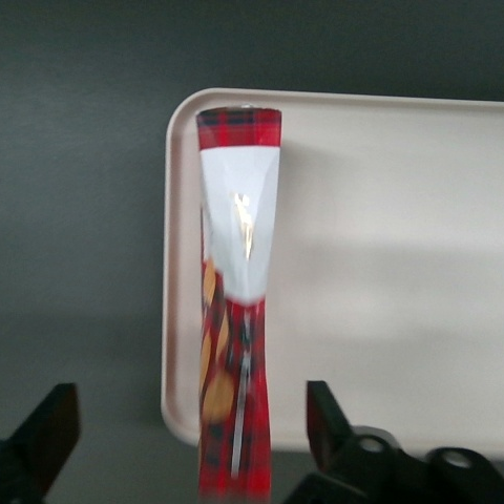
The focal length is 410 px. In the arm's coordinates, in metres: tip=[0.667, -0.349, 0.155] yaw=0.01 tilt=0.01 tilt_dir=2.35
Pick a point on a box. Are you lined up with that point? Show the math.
Box: at (237, 315)
Spot straight below the gripper: (197, 336)
Error right in the picture ≈ 0.021 m
Error up in the picture ≈ 0.019 m
Picture right, in the arm's axes = (cos(yaw), sin(yaw)) = (cos(0.01), sin(0.01)) = (1.000, 0.010)
Picture up, in the arm's axes = (-sin(yaw), cos(yaw)) = (-0.010, 1.000)
Move = error right * picture right + error up * picture up = 0.021 * (1.000, 0.010) + 0.019 * (-0.010, 1.000) = (0.021, 0.019) m
New position = tip + move = (0.667, -0.349) + (0.021, 0.019) = (0.688, -0.330) m
Length of the move = sqrt(0.021^2 + 0.019^2) = 0.028 m
Lined up (within 0.02 m)? 0.028 >= 0.02, so no
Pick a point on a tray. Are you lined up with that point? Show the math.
Tray: at (405, 263)
Spot straight below the gripper: (197, 336)
Error right in the picture ≈ 0.149 m
Error up in the picture ≈ 0.025 m
Picture right, in the arm's axes = (cos(yaw), sin(yaw)) = (cos(0.01), sin(0.01)) = (1.000, 0.010)
Picture up, in the arm's axes = (-sin(yaw), cos(yaw)) = (-0.010, 1.000)
Move = error right * picture right + error up * picture up = 0.149 * (1.000, 0.010) + 0.025 * (-0.010, 1.000) = (0.149, 0.026) m
New position = tip + move = (0.667, -0.349) + (0.149, 0.026) = (0.816, -0.323) m
Length of the move = sqrt(0.149^2 + 0.026^2) = 0.151 m
Lined up (within 0.02 m)? 0.151 >= 0.02, so no
